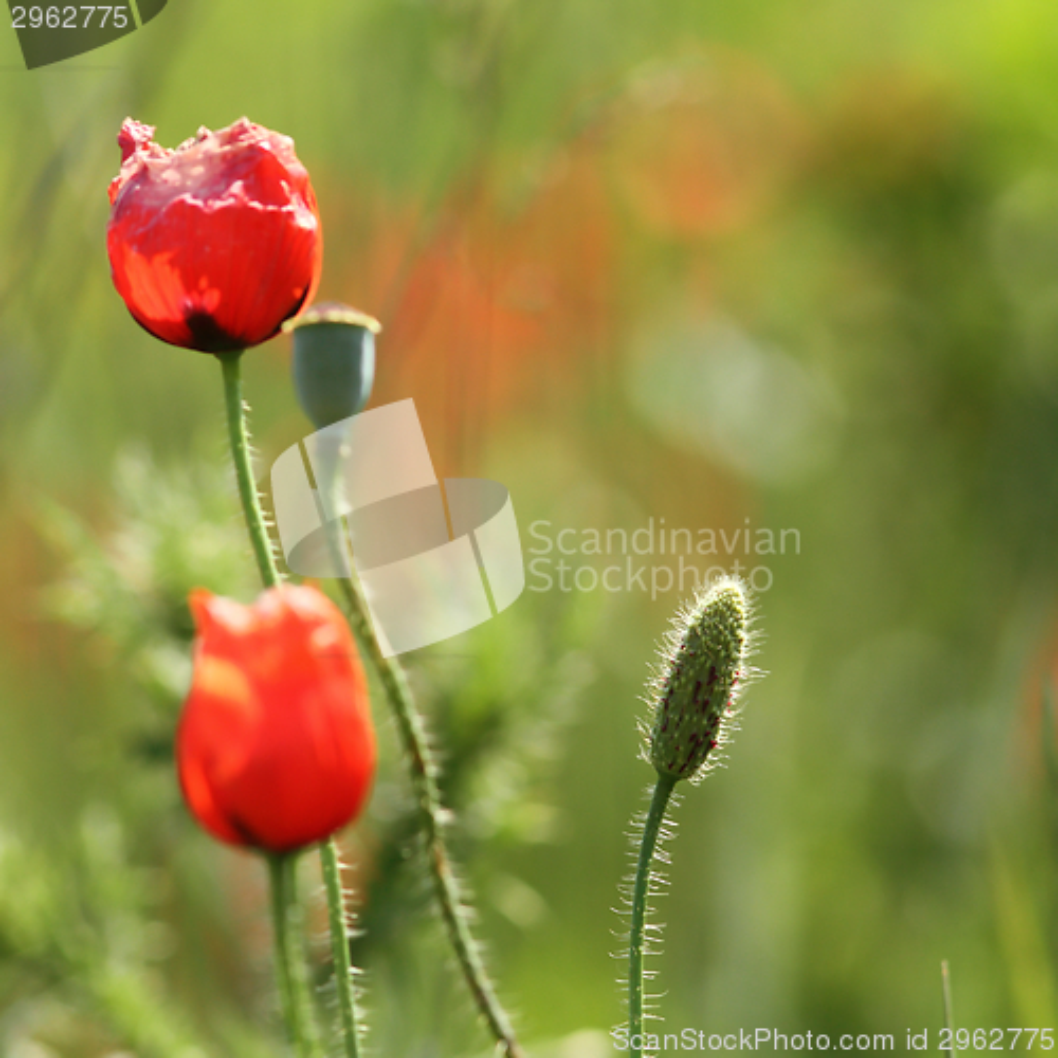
1. How broad is the red poppy flower at [274, 720]?
~2.2 cm
2. So how far away from us is the red poppy flower at [274, 720] in this picture?
~21.1 cm
